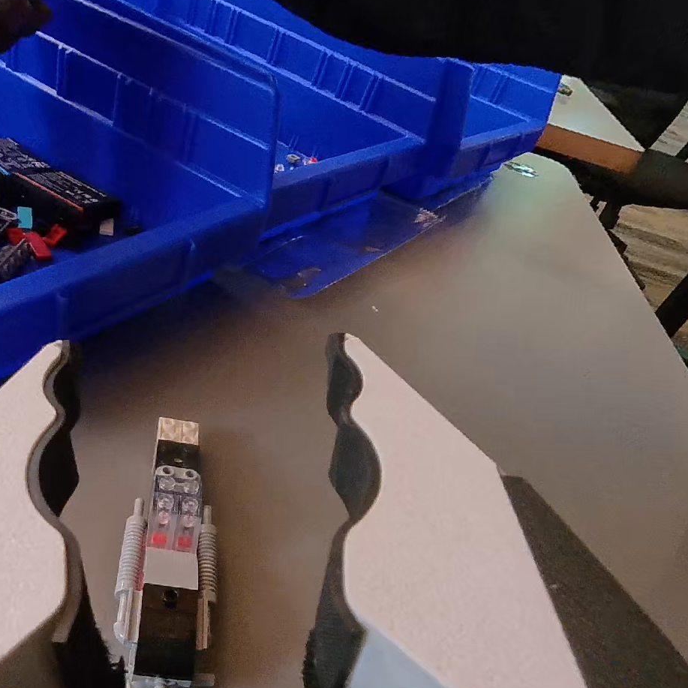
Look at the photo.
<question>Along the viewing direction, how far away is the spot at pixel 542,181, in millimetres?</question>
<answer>Approx. 710 mm</answer>
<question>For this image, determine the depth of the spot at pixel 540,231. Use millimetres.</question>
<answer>Approx. 579 mm</answer>
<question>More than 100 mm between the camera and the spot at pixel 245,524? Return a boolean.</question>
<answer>True</answer>
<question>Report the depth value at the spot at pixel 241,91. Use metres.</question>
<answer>Approx. 0.301 m</answer>
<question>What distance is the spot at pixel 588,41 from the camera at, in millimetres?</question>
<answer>Approx. 290 mm</answer>
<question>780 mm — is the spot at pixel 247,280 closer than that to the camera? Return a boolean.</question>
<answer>True</answer>
